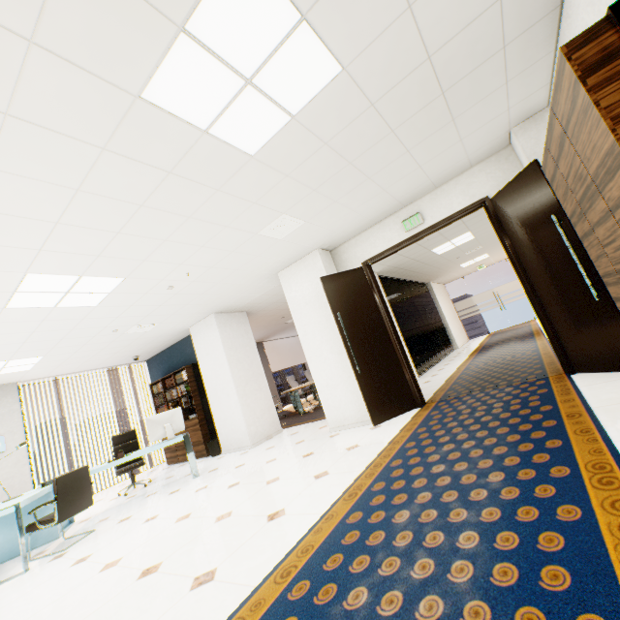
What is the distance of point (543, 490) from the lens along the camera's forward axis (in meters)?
1.77

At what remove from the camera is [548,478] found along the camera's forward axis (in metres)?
1.87

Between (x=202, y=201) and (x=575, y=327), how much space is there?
4.38m

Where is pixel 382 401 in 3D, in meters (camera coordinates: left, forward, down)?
(-1.10, 4.75, 1.40)

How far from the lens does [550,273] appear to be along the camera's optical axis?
3.68 metres

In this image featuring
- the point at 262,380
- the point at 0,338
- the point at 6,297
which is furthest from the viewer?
the point at 262,380

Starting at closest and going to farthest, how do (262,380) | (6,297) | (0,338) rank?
(6,297), (0,338), (262,380)

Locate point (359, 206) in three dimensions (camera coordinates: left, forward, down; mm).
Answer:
(-703, 4371, -1455)

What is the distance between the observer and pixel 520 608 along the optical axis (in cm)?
114

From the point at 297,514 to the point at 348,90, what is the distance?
344 centimetres

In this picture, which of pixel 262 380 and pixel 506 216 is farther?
pixel 262 380

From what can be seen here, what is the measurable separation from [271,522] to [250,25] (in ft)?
11.5

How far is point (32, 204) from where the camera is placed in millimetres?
2445

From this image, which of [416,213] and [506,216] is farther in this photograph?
[416,213]

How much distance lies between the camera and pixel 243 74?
2012 mm

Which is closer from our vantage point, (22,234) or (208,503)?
(22,234)

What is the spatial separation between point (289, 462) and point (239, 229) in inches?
126

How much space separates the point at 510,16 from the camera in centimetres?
227

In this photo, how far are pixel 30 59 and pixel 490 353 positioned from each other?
9.22 m

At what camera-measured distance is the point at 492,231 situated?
27.4 feet

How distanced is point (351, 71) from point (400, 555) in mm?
3108

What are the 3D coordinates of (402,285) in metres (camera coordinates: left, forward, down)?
(-3.16, 10.59, -0.84)

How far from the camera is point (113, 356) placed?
7.63 meters
